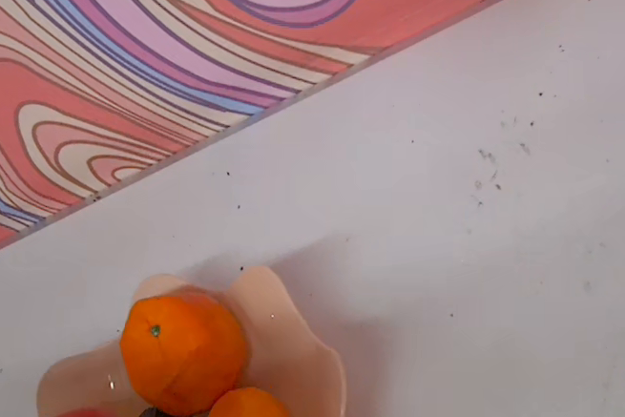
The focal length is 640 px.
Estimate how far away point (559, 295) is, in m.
0.383
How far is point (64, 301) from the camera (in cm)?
60.8
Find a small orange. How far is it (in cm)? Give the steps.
Pixel: (180, 340)
Endpoints: (127, 369), (242, 333)
Size in the image = sqrt((242 - 127)^2 + (369 - 333)^2) = 121 px
Real size: about 7.0 cm
Depth = focal length * real size / size in the image = 640 * 7.0 / 121 = 37.0 cm
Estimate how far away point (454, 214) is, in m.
0.452
